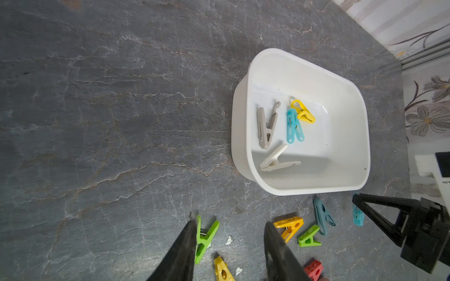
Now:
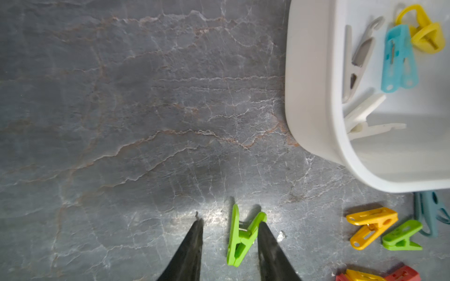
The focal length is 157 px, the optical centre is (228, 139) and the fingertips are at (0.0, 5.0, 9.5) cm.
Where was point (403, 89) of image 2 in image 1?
[299, 141]
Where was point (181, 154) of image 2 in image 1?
[162, 179]
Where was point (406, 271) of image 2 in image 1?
[314, 263]
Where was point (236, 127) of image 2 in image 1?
[201, 161]
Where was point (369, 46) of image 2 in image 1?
[275, 117]
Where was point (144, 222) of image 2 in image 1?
[128, 231]
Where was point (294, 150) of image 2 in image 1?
[238, 177]
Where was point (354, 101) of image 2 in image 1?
[271, 148]
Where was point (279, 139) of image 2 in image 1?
[228, 170]
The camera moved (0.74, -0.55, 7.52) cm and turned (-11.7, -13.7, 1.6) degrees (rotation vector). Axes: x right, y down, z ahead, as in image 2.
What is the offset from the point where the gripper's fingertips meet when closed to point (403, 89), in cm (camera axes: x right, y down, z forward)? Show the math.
In image 1: (299, 141)
Lens distortion: small
With the camera's turn undone = (299, 141) rotated by (11.7, 13.7, -1.6) degrees = (353, 103)
Disparity in x = 353 − 403 = -50 px
Pixels from centre = 353 − 228 = 125 px
Depth = (focal length × move right − pixels from centre × move ahead) ÷ disparity = (157 × 0.74 − 125 × 7.52) ÷ (-50) = (116.18 − 940) ÷ (-50) = -823.82 ÷ (-50) = 16.5 cm
Right of the camera ≈ 18.4 cm
Down from the camera ≈ -4.9 cm
Offset = (right, down, depth) − fingertips = (18.4, -4.9, 16.5) − (0.0, 5.0, 9.5) = (18.4, -9.9, 7.0) cm
Between the fingers? no
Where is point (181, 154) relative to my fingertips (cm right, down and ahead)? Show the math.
In image 1: (162, 179)
Lens distortion: small
With the camera's turn undone = (162, 179) rotated by (11.7, 13.7, -1.6) degrees = (205, 146)
Disparity in x = 205 − 181 = 24 px
Pixels from centre = 205 − 228 = -23 px
Depth = (focal length × move right − pixels from centre × move ahead) ÷ disparity = (157 × 0.74 − (-23) × 7.52) ÷ 24 = (116.18 − (-172.96)) ÷ 24 = 289.14 ÷ 24 = 12.0 cm
Right of the camera = (x − centre x) × depth ÷ focal length = (181 − 228) × 12.0 ÷ 157 = -3.6 cm
Down from the camera = (y − centre y) × depth ÷ focal length = (154 − 139) × 12.0 ÷ 157 = 1.1 cm
Offset = (right, down, depth) − fingertips = (-3.6, 1.1, 12.0) − (0.0, 5.0, 9.5) = (-3.6, -3.9, 2.5) cm
Between the fingers? no
